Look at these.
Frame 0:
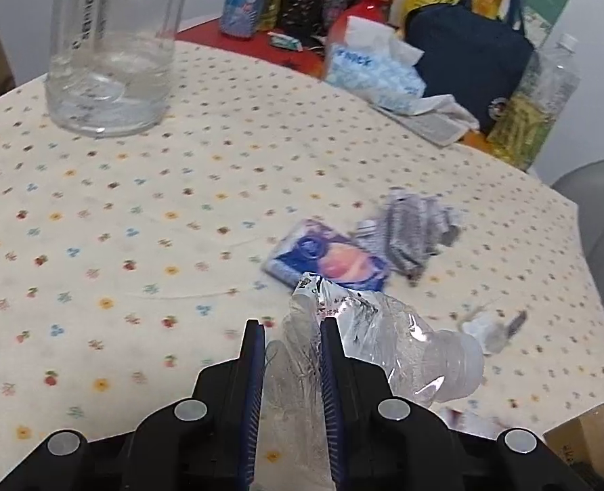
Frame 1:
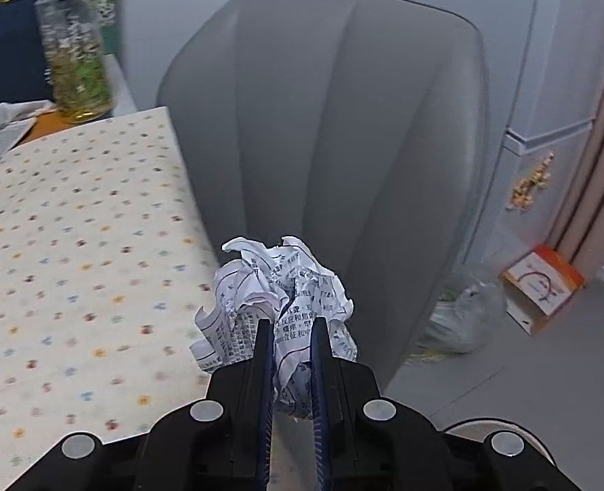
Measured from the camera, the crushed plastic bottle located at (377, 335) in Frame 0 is 14 centimeters away.
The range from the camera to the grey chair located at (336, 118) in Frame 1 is 52 centimeters.
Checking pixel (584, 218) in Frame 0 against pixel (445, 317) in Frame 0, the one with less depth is pixel (445, 317) in Frame 0.
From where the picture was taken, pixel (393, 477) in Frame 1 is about 6 centimeters away.
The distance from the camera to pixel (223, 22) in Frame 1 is 54 centimeters.
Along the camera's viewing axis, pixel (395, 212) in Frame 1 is 47 centimeters out.
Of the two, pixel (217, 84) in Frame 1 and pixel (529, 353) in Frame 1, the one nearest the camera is pixel (217, 84) in Frame 1.
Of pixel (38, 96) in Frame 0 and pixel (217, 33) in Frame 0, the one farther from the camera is pixel (217, 33) in Frame 0.
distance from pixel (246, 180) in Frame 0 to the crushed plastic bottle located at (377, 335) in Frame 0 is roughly 22 centimeters
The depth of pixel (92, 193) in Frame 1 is 38 centimeters.
